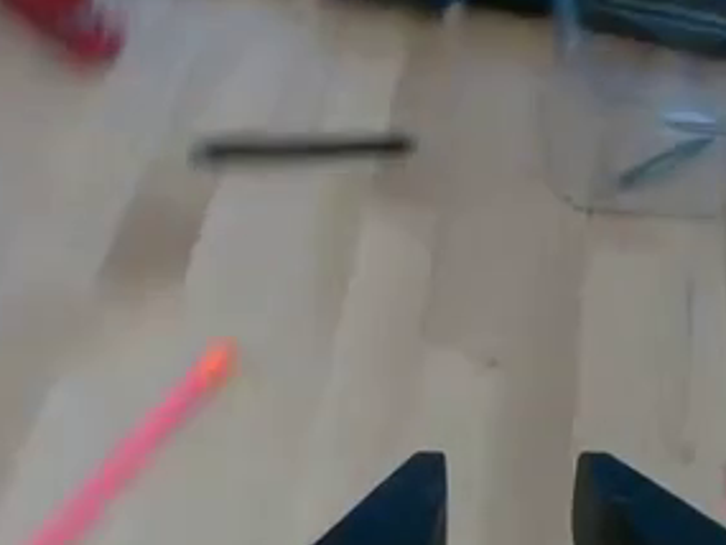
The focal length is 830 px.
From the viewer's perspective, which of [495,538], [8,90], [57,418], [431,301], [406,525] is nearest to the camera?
[406,525]

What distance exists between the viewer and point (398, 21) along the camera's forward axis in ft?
2.108

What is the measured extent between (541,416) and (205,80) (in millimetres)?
327

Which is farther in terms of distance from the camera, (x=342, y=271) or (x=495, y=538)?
(x=342, y=271)

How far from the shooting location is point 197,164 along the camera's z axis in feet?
1.795

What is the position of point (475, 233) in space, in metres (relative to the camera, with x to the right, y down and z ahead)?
(0.072, -0.024, 0.527)

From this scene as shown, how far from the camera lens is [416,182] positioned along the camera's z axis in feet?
1.801

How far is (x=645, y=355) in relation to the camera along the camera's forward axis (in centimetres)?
48.1

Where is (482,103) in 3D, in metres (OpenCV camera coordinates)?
(0.087, -0.119, 0.597)

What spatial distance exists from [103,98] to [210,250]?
14.7cm

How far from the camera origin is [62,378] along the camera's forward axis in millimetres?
455

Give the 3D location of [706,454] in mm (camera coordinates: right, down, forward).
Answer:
(195, 103, 444)

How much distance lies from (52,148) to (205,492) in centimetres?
25.5

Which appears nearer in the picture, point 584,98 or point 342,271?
point 342,271

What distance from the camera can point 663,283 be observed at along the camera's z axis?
0.512 m

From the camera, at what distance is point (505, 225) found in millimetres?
532

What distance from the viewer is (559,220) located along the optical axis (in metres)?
0.537

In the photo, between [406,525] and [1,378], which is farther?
[1,378]

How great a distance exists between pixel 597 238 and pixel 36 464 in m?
0.355

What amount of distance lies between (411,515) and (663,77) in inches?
24.11

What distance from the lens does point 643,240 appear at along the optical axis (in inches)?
20.91

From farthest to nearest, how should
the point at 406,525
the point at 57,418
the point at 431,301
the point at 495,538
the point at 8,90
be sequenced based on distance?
the point at 8,90, the point at 431,301, the point at 57,418, the point at 495,538, the point at 406,525

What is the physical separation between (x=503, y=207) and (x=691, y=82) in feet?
0.674
